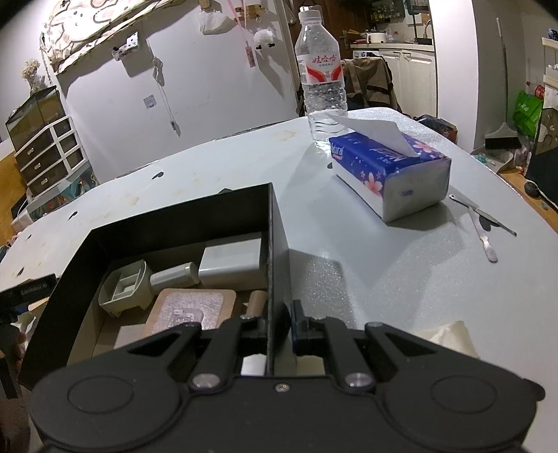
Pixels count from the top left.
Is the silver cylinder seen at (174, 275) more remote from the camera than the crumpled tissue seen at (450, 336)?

yes

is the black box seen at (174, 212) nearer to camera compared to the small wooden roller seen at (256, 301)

no

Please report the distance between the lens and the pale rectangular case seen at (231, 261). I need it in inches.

Around 7.5in.

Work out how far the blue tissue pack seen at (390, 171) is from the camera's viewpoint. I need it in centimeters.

I'd estimate 19.8cm.

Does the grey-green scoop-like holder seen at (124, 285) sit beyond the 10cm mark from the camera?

yes

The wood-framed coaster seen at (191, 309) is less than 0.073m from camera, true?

no

